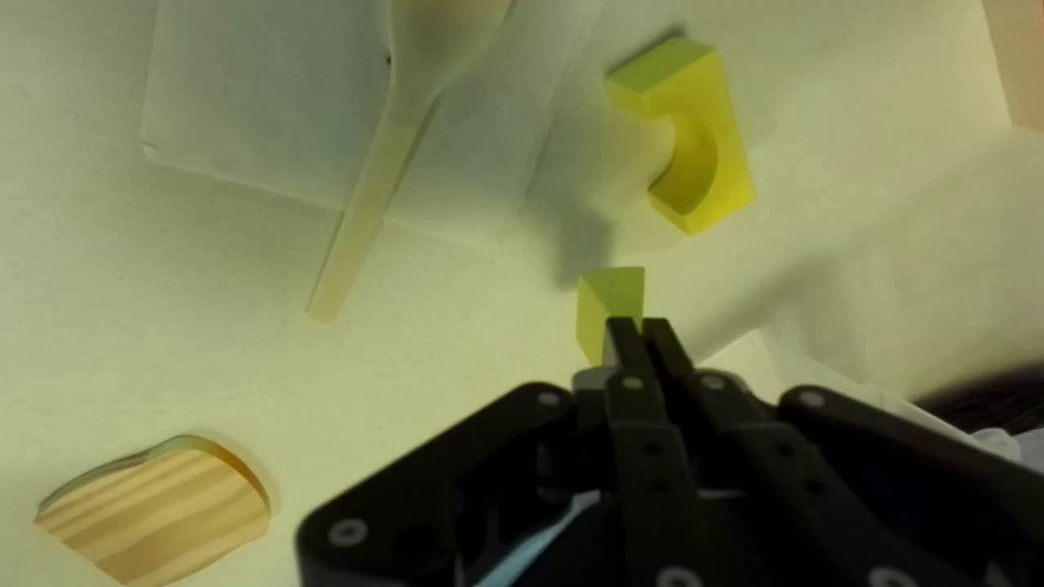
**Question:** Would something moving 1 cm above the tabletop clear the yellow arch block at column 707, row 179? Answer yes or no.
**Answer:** no

